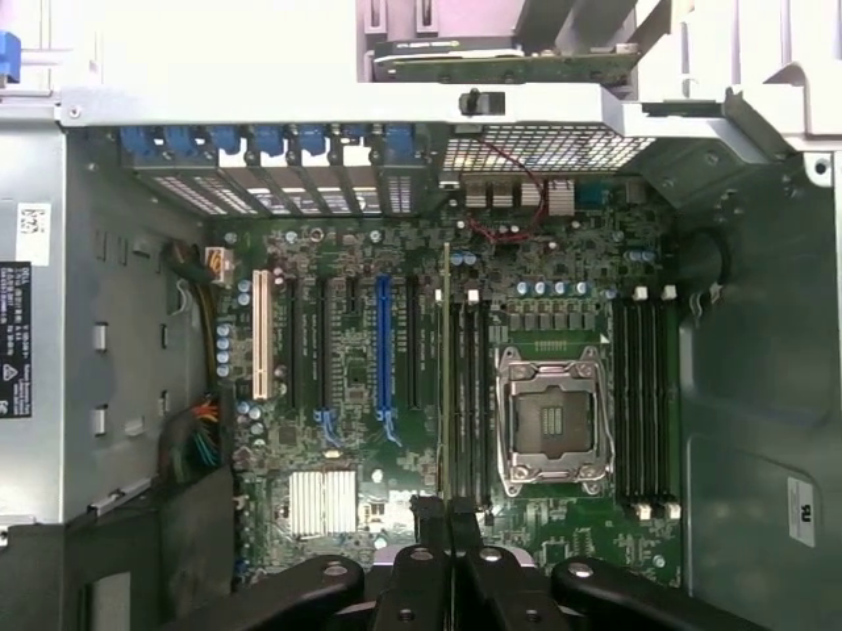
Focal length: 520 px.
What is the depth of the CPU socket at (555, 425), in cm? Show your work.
True size ≈ 8.3 cm
Opposite edges: (554, 361), (556, 482)
Apparent size = √((556 - 554)² + (482 - 361)²) = 121 px
Distance = focal length × true size / apparent size = 520 × 8.3 / 121 = 35.7 cm
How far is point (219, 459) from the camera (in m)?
0.333
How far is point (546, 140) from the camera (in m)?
0.275
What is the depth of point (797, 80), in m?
0.224
